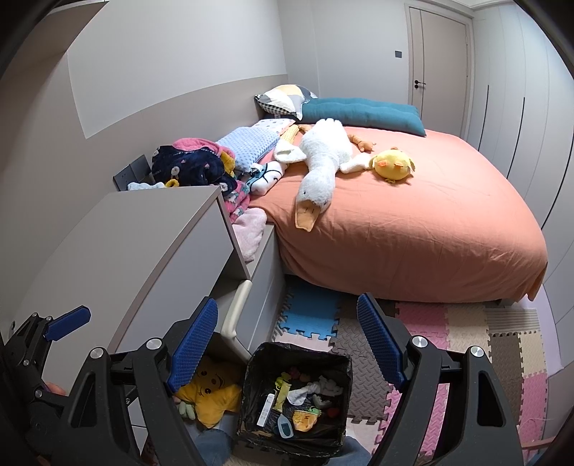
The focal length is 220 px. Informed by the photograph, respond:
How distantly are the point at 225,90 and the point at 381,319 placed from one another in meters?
1.477

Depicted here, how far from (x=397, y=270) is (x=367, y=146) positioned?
77.0 cm

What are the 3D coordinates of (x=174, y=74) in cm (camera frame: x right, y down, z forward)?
(-51.9, -77.1, 69.3)

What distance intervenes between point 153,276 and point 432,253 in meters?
0.866

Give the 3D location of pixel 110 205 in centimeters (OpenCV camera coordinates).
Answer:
(-50.8, -10.2, 47.6)

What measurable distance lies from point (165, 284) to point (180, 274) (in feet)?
0.130

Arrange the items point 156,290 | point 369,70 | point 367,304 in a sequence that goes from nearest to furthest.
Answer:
1. point 367,304
2. point 156,290
3. point 369,70

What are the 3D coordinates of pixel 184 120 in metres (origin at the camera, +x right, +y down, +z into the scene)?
(-0.491, -0.579, 0.852)

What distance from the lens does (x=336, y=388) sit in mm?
672

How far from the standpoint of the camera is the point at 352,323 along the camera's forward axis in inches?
36.27

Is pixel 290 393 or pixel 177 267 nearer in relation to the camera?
pixel 177 267

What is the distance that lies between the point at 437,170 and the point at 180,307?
4.278 feet

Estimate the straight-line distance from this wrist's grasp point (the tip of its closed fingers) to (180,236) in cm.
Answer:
28.1

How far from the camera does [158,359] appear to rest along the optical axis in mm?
69

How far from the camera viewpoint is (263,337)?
0.803m

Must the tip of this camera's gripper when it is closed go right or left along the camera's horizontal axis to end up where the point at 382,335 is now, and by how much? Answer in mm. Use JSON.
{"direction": "right", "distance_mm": 42}

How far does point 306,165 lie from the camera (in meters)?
1.045

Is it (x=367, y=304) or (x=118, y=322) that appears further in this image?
(x=118, y=322)

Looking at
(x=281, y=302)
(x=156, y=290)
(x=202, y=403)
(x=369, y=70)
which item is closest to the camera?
(x=156, y=290)

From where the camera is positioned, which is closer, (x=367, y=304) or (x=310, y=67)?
(x=367, y=304)

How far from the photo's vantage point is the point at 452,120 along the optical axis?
1993mm

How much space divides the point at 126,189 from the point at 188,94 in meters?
0.580

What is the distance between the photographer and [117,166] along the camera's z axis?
572 millimetres

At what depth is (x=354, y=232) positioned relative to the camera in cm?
76.9

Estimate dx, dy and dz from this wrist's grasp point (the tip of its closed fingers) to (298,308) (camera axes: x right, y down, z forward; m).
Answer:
(0.051, 0.285, 0.889)

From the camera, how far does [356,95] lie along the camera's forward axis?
86.40 inches

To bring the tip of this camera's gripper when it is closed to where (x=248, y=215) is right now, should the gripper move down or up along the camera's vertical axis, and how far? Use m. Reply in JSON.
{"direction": "up", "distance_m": 0.128}
